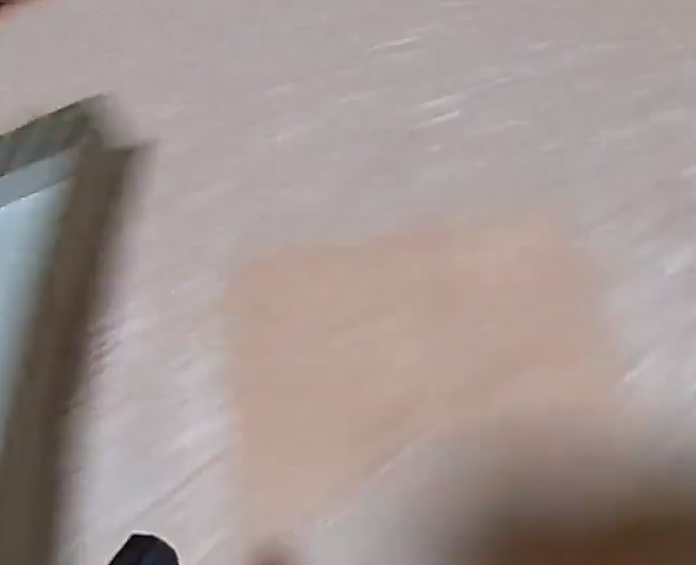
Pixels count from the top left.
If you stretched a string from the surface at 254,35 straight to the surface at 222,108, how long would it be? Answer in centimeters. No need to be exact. approx 6 centimeters
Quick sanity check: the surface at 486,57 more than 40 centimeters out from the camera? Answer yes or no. no
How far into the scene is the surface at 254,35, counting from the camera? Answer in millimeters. Somewhere near 316 millimeters.
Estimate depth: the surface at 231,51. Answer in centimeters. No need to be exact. The surface at 231,51 sits about 31 centimeters away.
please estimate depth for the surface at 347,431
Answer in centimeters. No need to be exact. Roughly 16 centimeters from the viewpoint.
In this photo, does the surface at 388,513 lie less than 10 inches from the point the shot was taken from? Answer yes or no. yes
